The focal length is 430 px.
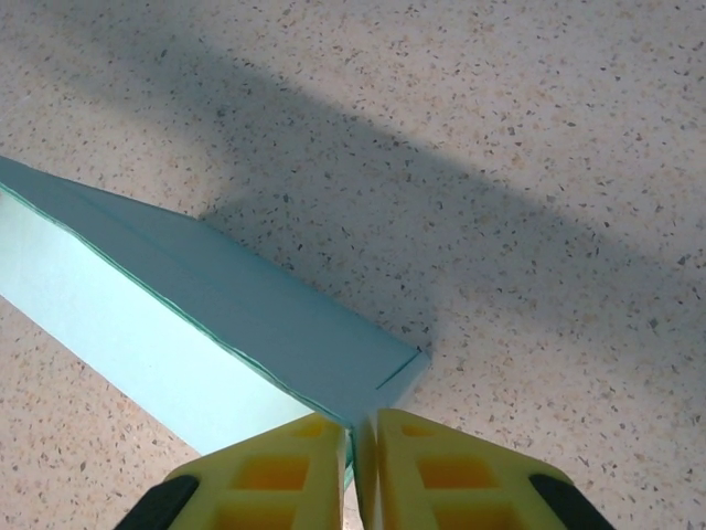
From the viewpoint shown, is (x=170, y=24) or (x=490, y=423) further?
(x=170, y=24)

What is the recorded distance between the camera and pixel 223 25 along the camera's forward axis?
0.884 ft

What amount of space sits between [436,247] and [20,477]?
0.275m

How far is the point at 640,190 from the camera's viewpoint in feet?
0.657

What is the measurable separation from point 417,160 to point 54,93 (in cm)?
25.7

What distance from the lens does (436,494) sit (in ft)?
0.195

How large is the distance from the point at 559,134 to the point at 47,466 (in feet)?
1.104

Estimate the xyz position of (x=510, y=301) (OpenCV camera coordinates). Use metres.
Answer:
(0.074, 0.016, 0.206)

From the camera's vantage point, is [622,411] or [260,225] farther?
[260,225]

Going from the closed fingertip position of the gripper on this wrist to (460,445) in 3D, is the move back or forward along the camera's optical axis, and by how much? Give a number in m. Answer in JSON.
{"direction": "back", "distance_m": 0.021}

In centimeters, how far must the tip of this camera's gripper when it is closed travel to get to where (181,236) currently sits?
12.9

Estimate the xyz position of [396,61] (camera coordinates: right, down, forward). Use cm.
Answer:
(2.3, -11.6, 23.9)

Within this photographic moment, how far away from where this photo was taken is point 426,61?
23.5 centimetres

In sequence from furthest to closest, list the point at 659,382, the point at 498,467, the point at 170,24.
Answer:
the point at 170,24 → the point at 659,382 → the point at 498,467

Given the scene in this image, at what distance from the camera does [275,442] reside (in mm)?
75

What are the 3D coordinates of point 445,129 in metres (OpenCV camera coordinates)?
(0.048, -0.073, 0.226)

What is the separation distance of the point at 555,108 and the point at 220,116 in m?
0.188

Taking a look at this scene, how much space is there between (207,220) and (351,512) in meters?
0.174

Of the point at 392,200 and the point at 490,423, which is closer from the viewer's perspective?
the point at 490,423

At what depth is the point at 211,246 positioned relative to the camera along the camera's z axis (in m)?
0.197

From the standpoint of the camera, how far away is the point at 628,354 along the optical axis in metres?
0.191

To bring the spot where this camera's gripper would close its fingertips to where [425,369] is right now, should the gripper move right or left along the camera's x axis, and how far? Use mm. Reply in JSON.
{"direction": "right", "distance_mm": 33}

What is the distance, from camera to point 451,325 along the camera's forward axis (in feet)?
0.691

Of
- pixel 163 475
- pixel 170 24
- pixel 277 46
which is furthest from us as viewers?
pixel 170 24

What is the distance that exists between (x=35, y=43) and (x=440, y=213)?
313 mm

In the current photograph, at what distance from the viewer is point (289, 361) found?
4.25 inches

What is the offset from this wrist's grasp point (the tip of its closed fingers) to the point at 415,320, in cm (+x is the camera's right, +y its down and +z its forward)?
(2.9, -0.9, 12.2)
